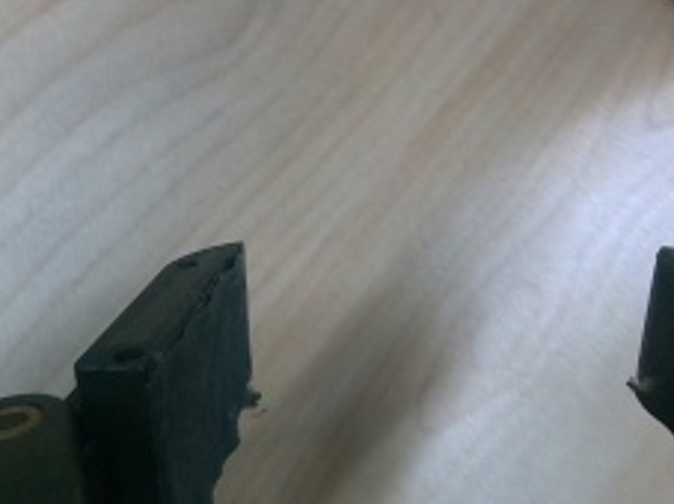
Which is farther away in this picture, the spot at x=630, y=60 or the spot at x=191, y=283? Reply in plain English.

It's the spot at x=630, y=60.

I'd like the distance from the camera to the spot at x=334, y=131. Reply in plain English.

Somewhere near 0.157 m.

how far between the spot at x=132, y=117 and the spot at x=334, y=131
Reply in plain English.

Looks like 0.047 m.

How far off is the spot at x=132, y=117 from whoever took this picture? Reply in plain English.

Looks like 0.155 m.

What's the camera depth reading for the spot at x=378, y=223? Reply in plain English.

Roughly 0.155 m from the viewpoint.

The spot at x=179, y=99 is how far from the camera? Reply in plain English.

Approximately 0.156 m.

